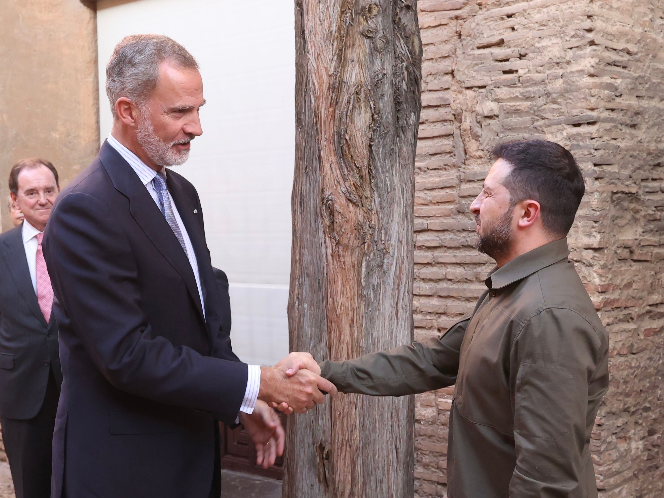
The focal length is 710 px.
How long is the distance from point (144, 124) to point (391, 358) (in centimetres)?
110

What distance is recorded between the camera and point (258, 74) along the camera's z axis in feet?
16.8

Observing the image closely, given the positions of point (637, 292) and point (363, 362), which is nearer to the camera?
point (363, 362)

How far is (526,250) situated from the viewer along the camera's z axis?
6.69 ft

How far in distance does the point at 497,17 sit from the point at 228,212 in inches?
98.5

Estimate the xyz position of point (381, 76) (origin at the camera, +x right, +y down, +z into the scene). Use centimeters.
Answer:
(16, -56, 231)

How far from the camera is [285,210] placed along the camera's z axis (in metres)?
5.03

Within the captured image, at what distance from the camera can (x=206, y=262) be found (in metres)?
2.32

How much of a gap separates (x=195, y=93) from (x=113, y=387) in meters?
0.94

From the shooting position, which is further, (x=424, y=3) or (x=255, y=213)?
(x=255, y=213)

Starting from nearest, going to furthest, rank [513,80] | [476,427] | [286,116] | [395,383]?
[476,427] < [395,383] < [513,80] < [286,116]

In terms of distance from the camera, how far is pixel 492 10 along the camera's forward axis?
12.5 ft

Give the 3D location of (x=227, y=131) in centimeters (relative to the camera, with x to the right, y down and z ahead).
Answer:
(-79, -88, 534)

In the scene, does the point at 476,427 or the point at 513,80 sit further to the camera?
the point at 513,80

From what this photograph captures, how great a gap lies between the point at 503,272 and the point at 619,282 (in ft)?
6.33

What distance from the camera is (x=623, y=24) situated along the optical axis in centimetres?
363

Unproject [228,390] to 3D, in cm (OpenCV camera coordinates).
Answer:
(-30, 42, 210)

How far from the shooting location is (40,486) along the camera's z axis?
12.1 ft

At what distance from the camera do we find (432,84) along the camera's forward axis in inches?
158

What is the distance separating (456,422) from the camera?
2.05m

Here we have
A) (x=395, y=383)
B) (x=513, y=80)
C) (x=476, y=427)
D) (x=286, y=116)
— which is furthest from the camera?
(x=286, y=116)

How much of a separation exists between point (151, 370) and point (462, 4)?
111 inches

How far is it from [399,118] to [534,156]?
0.52 m
